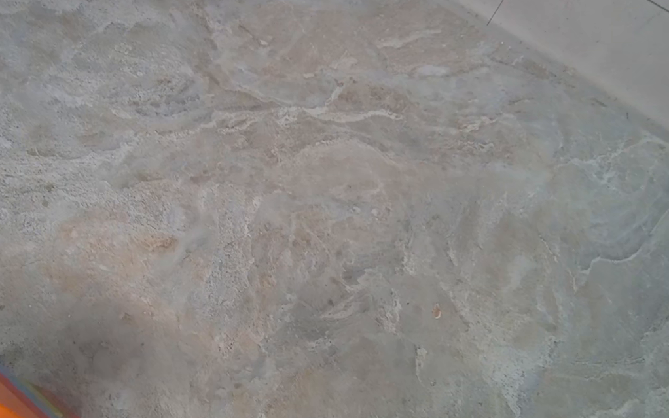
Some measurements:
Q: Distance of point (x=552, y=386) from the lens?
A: The camera sees point (x=552, y=386) at a depth of 360 mm.
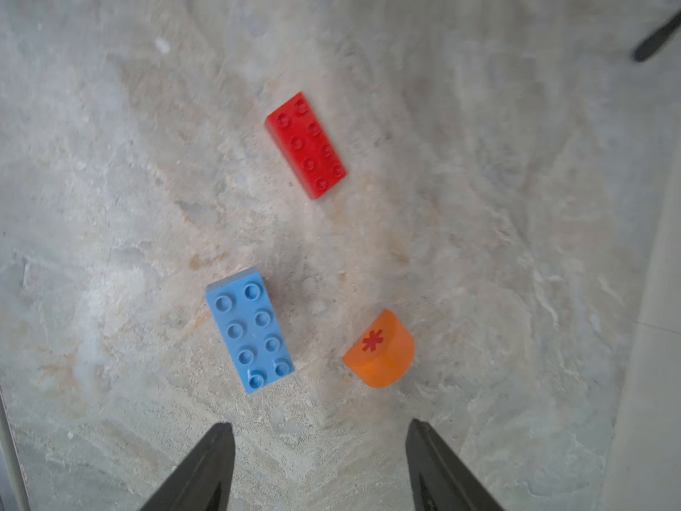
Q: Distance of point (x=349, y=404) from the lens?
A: The camera sees point (x=349, y=404) at a depth of 284 mm.
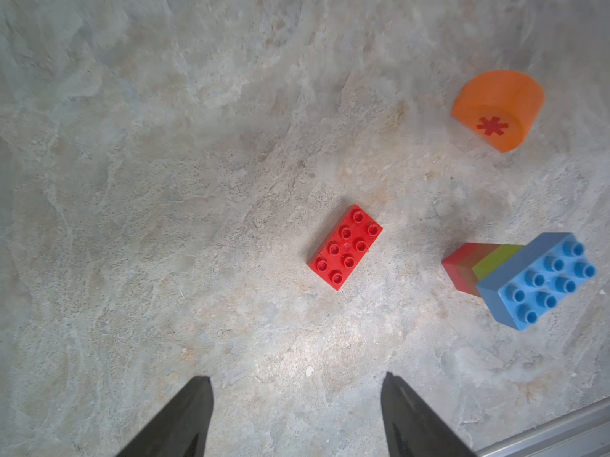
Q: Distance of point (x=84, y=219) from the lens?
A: The camera sees point (x=84, y=219) at a depth of 204 mm.
